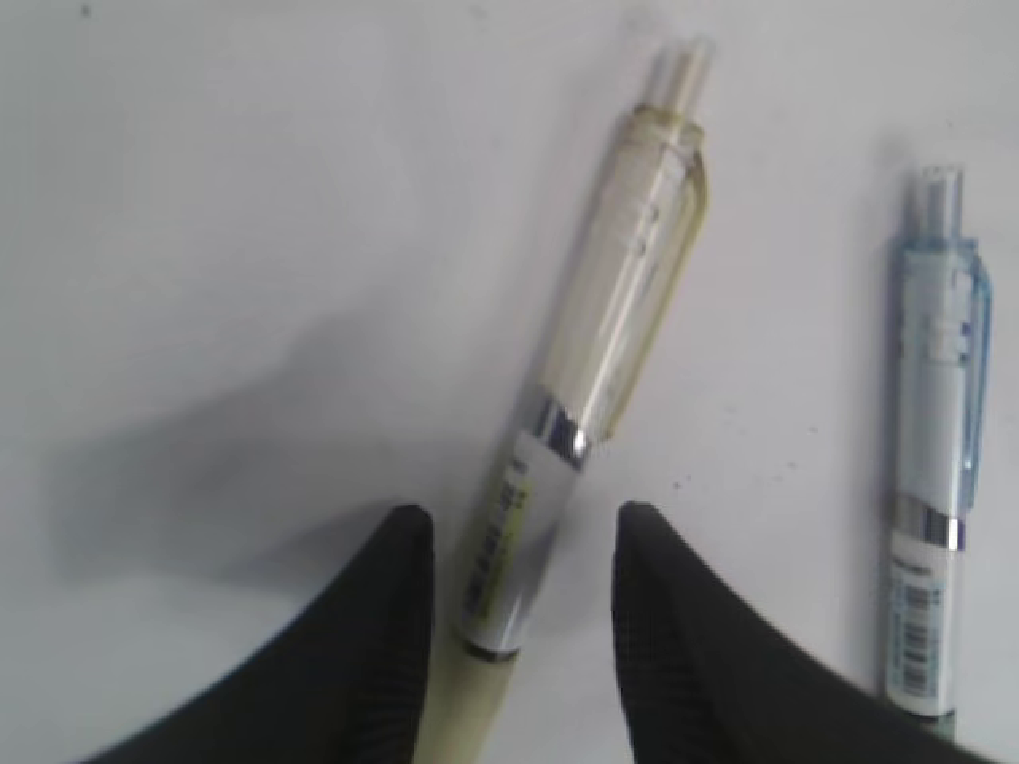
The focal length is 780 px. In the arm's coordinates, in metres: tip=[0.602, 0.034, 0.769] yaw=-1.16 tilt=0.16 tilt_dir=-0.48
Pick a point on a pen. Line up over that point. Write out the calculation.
Pen: pixel (946, 285)
Where the gripper would land: (524, 561)
Error right in the image ≈ 0.066 m
Error up in the image ≈ 0.041 m
Image right, in the arm's axes = (cos(yaw), sin(yaw)) = (cos(-1.16), sin(-1.16)) = (0.399, -0.917)
Image up, in the arm's axes = (-sin(yaw), cos(yaw)) = (0.917, 0.399)
Move = error right * image right + error up * image up = 0.066 * (0.399, -0.917) + 0.041 * (0.917, 0.399) = (0.064, -0.044) m
Target = tip + move = (0.602, 0.034) + (0.064, -0.044) = (0.666, -0.010) m
Distance to move = sqrt(0.064^2 + (-0.044)^2) = 0.078 m
Lined up already (within 0.02 m)? 0.078 >= 0.02, so no
